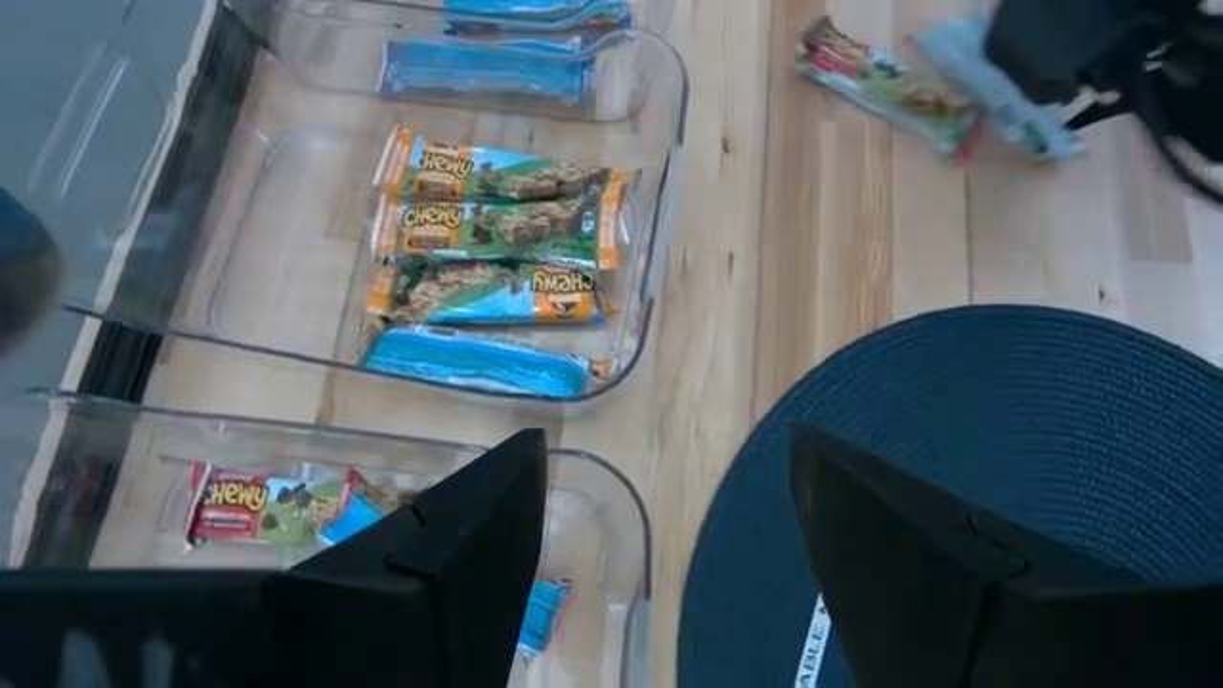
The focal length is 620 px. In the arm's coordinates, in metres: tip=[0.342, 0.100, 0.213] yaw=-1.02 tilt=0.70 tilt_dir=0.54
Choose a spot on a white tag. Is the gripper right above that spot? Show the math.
White tag: at (816, 643)
Spot straight below the gripper: (634, 536)
Offset right in the picture ≈ 0.088 m
Offset up in the picture ≈ -0.051 m
Picture right, in the arm's axes = (cos(yaw), sin(yaw)) = (cos(-1.02), sin(-1.02)) = (0.523, -0.852)
Picture up, in the arm's axes = (-sin(yaw), cos(yaw)) = (0.852, 0.523)
Move = offset right · picture right + offset up · picture up = 0.088 · (0.523, -0.852) + (-0.051) · (0.852, 0.523) = (0.003, -0.102) m
Target = tip + move = (0.342, 0.100) + (0.003, -0.102) = (0.345, -0.002) m
Length of the move = √(0.003² + (-0.102)²) = 0.102 m
Lined up (within 0.02 m)? 0.102 ≥ 0.02, so no
